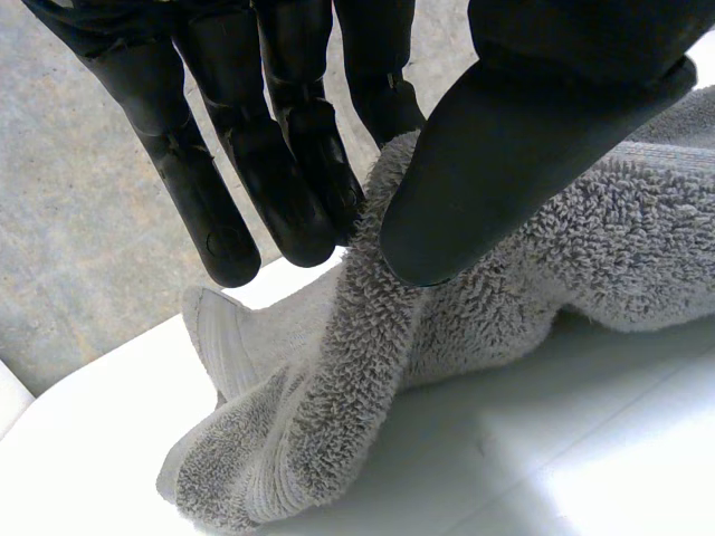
The spot at (125, 459) appears at a camera distance of 358 mm.
Along the camera's viewing axis, the spot at (103, 440) is 399 mm out.
The spot at (76, 313) lies at roughly 605 mm from the camera.
The spot at (121, 371) sits 538 mm from the camera.
The scene depth at the spot at (37, 404) is 556 mm.
The spot at (18, 495) has a depth from the camera of 375 mm.
Going straight from the spot at (103, 440) to the spot at (47, 34) covers 485 mm.
